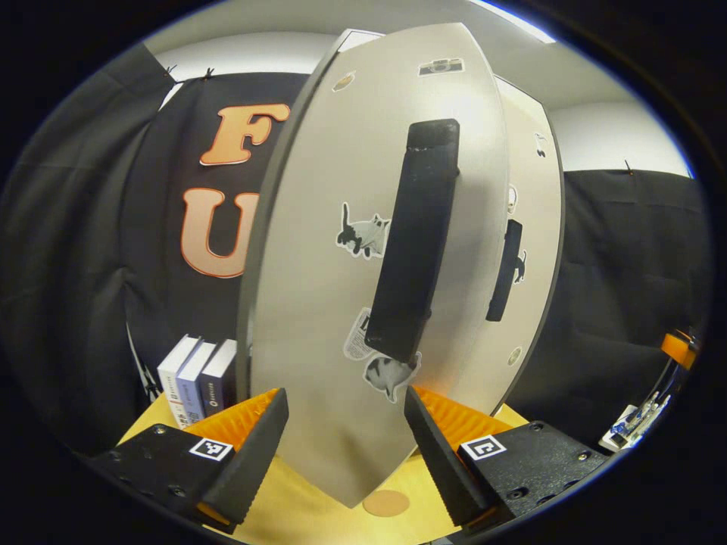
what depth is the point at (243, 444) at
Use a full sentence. The z-distance from the camera to the point at (243, 444) is 6.8 cm.
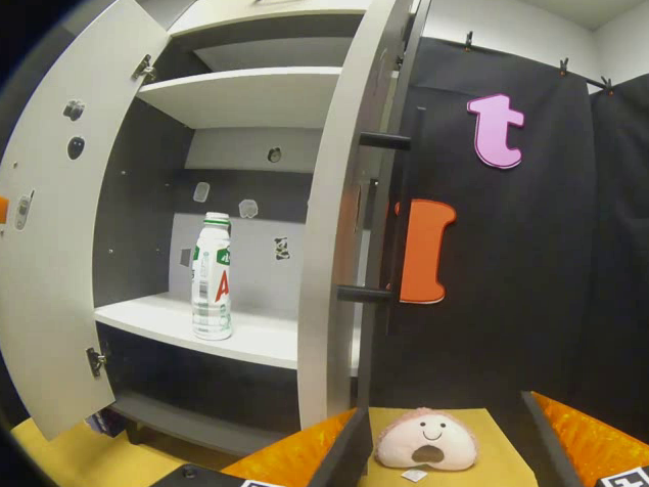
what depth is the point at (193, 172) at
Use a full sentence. The z-distance from the camera to the point at (193, 172) is 79.9 cm.
